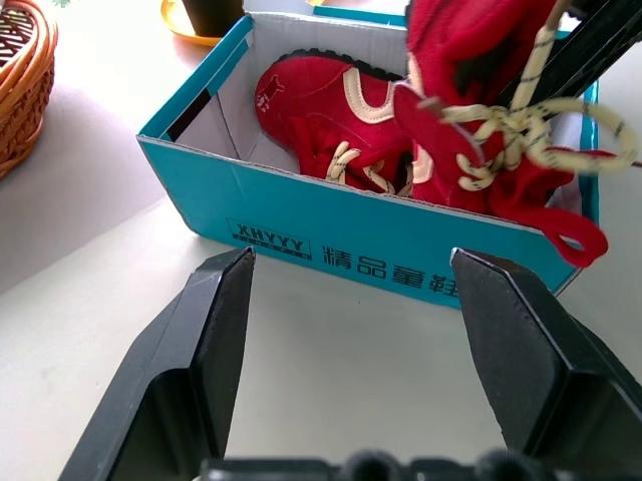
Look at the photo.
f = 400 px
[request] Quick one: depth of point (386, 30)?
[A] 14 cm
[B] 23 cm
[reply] [B]
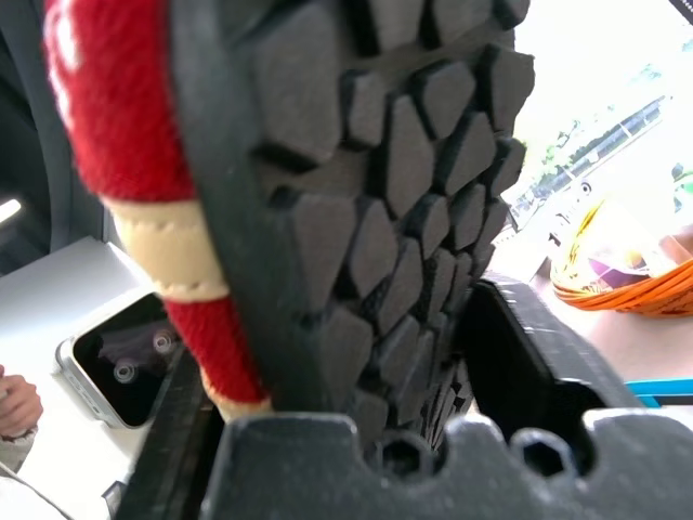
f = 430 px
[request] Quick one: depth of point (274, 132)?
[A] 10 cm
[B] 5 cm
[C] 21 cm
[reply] [B]
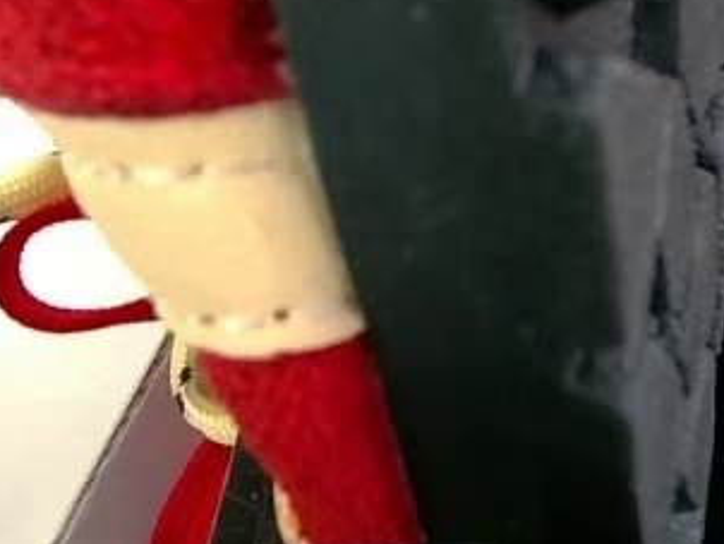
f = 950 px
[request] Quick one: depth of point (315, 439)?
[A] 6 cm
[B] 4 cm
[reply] [A]
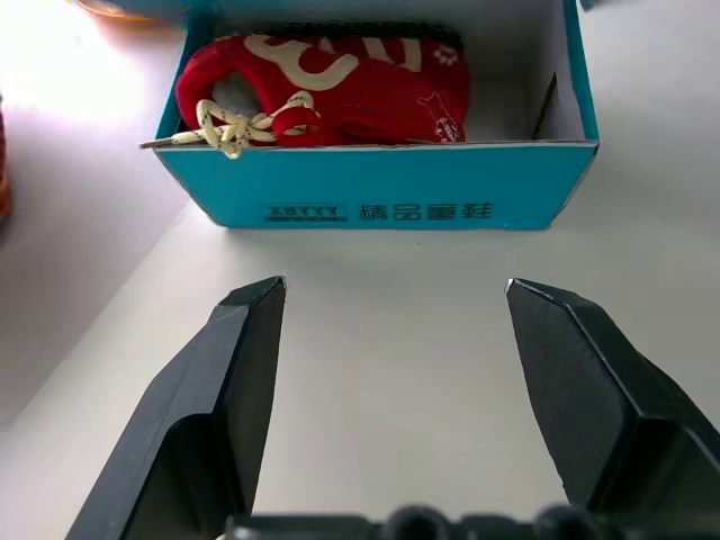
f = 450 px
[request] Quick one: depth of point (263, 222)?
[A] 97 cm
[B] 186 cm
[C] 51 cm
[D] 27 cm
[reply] [D]
